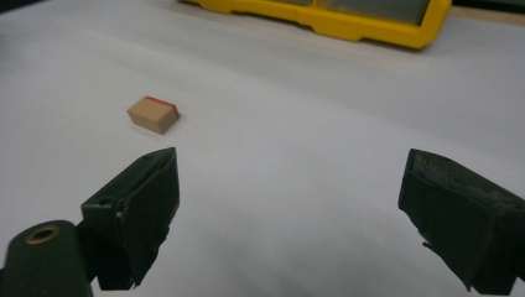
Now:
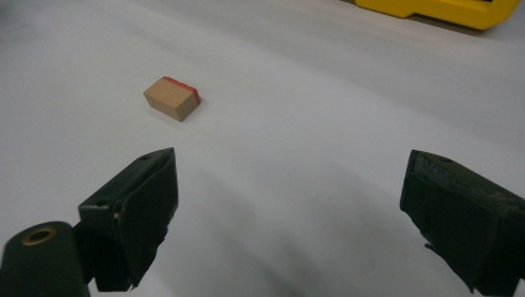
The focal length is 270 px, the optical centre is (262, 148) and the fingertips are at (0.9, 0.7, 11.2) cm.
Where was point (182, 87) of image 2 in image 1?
[162, 104]
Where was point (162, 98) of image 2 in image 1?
[145, 114]
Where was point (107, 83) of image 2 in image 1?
[92, 105]
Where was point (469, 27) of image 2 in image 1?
[409, 47]
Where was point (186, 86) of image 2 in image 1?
[166, 103]
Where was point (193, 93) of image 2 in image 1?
[173, 108]
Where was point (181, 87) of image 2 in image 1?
[161, 104]
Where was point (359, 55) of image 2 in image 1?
[319, 72]
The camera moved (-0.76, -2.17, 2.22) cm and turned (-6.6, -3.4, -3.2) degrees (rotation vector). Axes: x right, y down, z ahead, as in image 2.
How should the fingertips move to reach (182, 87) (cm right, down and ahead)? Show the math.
Match in image 1: (162, 104)
Lens distortion: small
With the camera's turn undone = (162, 104) rotated by (6.6, 3.4, 3.2) degrees = (181, 67)
Disparity in y = 67 − 87 = -20 px
Pixels from centre = 67 − 148 = -81 px
Depth = (focal length × move down − pixels from centre × move ahead) ÷ disparity = (270 × (-2.17) − (-81) × 2.22) ÷ (-20) = (-585.9 − (-179.82)) ÷ (-20) = -406.08 ÷ (-20) = 20.3 cm
Right of the camera = (x − centre x) × depth ÷ focal length = (182 − 262) × 20.3 ÷ 270 = -6.0 cm
Down from the camera = (y − centre y) × depth ÷ focal length = (87 − 148) × 20.3 ÷ 270 = -4.6 cm
Offset = (right, down, depth) − fingertips = (-6.0, -4.6, 20.3) − (0.9, 0.7, 11.2) = (-6.9, -5.3, 9.1) cm
Would closing now pinch that exact spot? no
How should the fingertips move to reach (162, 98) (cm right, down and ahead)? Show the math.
Match in image 1: (145, 114)
Lens distortion: small
With the camera's turn undone = (145, 114) rotated by (6.6, 3.4, 3.2) degrees = (164, 77)
Disparity in y = 77 − 98 = -21 px
Pixels from centre = 77 − 148 = -71 px
Depth = (focal length × move down − pixels from centre × move ahead) ÷ disparity = (270 × (-2.17) − (-71) × 2.22) ÷ (-21) = (-585.9 − (-157.62)) ÷ (-21) = -428.28 ÷ (-21) = 20.4 cm
Right of the camera = (x − centre x) × depth ÷ focal length = (162 − 262) × 20.4 ÷ 270 = -7.6 cm
Down from the camera = (y − centre y) × depth ÷ focal length = (98 − 148) × 20.4 ÷ 270 = -3.8 cm
Offset = (right, down, depth) − fingertips = (-7.6, -3.8, 20.4) − (0.9, 0.7, 11.2) = (-8.5, -4.5, 9.2) cm
Would closing now pinch that exact spot? no
